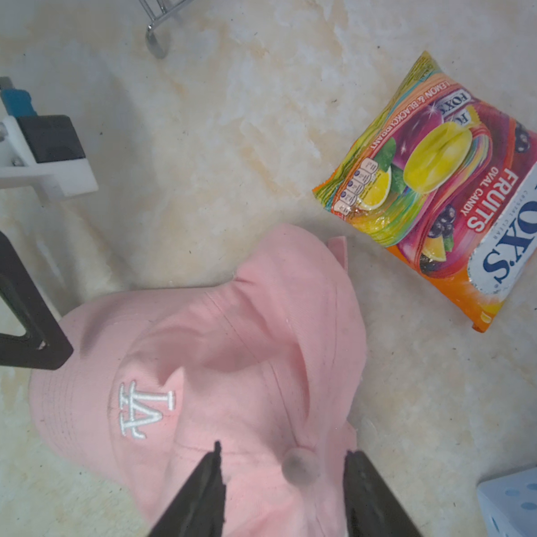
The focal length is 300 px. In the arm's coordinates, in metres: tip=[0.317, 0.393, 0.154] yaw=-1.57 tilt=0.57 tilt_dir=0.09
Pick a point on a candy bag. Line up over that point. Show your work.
Candy bag: at (458, 195)
Where the gripper would land: (298, 376)
Gap right in the picture ≈ 0.110 m
Gap up in the picture ≈ 0.120 m
Picture right, in the arm's axes = (cos(yaw), sin(yaw)) = (cos(-1.57), sin(-1.57)) = (0.001, -1.000)
Picture up, in the arm's axes = (-sin(yaw), cos(yaw)) = (1.000, 0.001)
Move = gap right × picture right + gap up × picture up = 0.110 × (0.001, -1.000) + 0.120 × (1.000, 0.001) = (0.120, -0.110) m
New position = tip + move = (0.317, 0.393) + (0.120, -0.110) = (0.437, 0.283) m
Distance to move = √(0.120² + (-0.110)²) = 0.163 m
Lined up already (within 0.02 m)? 0.163 ≥ 0.02, so no
